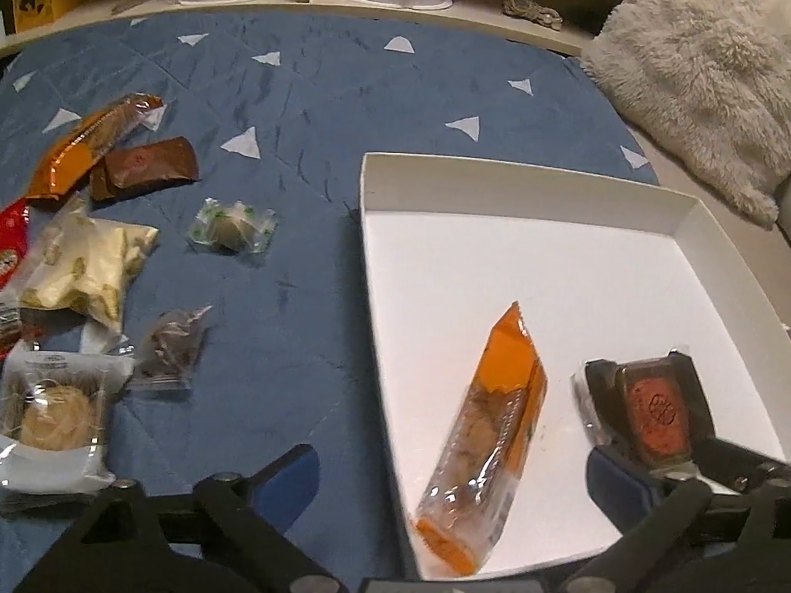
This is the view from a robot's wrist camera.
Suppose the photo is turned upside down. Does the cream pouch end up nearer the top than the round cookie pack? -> no
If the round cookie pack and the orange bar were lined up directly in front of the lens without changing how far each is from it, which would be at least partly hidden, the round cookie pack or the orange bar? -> the orange bar
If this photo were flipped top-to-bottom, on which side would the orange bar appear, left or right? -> left
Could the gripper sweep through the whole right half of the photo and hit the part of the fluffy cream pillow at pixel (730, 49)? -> yes
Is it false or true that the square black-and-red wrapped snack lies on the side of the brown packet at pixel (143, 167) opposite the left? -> true
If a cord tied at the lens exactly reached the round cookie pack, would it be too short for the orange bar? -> yes
